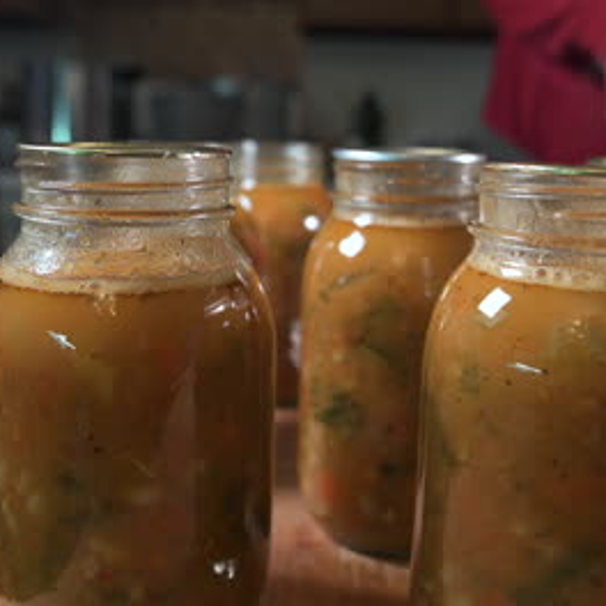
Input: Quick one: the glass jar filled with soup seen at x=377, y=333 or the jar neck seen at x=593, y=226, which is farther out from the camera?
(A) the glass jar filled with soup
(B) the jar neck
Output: A
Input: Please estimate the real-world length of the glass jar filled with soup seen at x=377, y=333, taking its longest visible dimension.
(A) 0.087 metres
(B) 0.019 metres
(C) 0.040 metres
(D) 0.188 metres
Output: D
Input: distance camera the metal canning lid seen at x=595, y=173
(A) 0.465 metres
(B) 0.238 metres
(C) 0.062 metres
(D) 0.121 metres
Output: A
